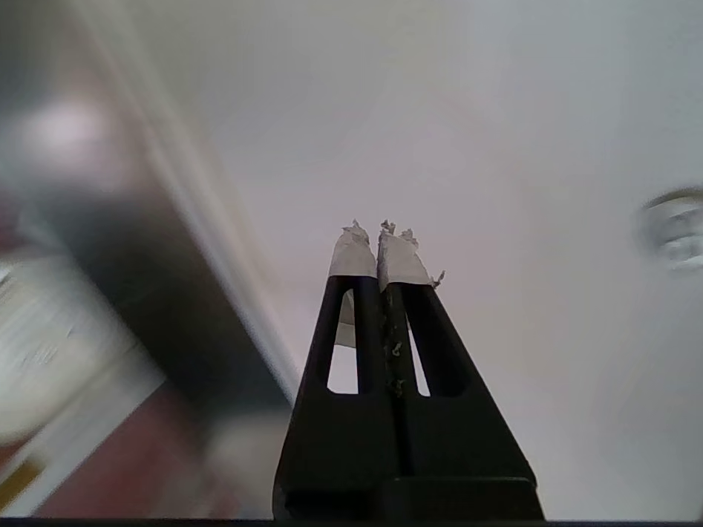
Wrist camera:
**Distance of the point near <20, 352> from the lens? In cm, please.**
60.8 centimeters.

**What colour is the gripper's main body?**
The gripper's main body is black.

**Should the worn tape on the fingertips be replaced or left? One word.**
Replaced

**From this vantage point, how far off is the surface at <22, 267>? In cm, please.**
60.9 centimeters.

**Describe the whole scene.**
A two-fingered gripper points up the middle of the view against a pale, smooth surface. A shiny object is partly visible at the right edge. The left side is badly blurred, with a dark diagonal band and some whitish and reddish shapes.

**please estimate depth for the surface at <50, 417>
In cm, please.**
64.7 centimeters.

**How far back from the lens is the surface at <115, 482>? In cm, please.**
71.4 centimeters.

